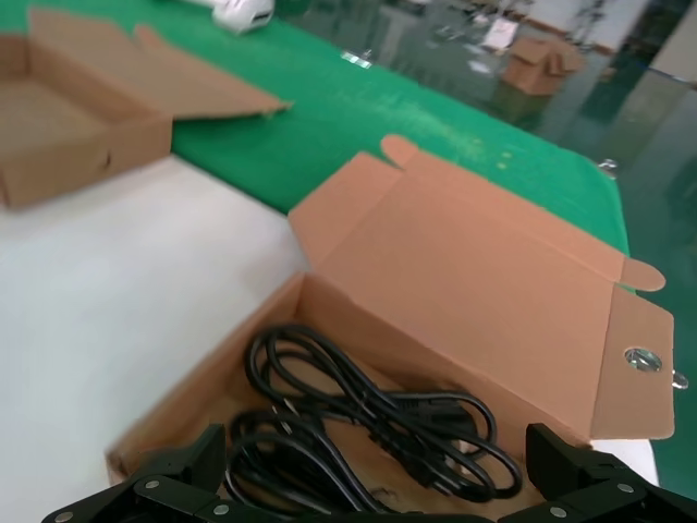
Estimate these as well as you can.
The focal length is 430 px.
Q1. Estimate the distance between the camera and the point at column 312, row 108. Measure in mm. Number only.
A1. 683

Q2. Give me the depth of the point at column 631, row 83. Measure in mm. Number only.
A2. 5874

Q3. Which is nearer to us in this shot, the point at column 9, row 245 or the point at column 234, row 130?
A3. point at column 9, row 245

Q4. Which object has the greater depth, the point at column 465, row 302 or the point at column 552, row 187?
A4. point at column 552, row 187

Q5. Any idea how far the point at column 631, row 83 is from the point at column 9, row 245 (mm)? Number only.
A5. 7372

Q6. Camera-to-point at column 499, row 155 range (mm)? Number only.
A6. 758

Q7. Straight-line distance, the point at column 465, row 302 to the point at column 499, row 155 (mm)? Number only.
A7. 501

